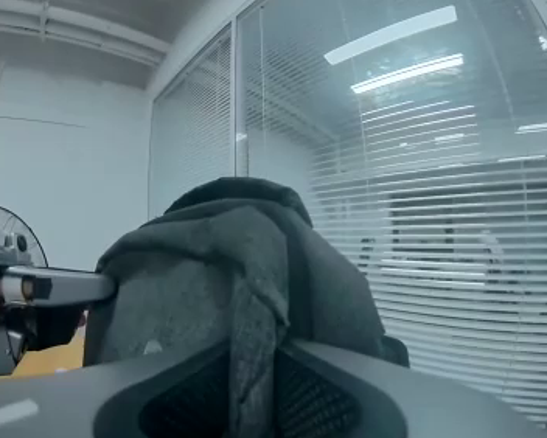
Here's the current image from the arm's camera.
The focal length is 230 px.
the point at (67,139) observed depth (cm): 135.1
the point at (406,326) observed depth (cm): 51.1
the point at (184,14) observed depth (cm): 138.0
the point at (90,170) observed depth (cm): 147.2
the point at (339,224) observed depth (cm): 64.9
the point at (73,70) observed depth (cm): 135.2
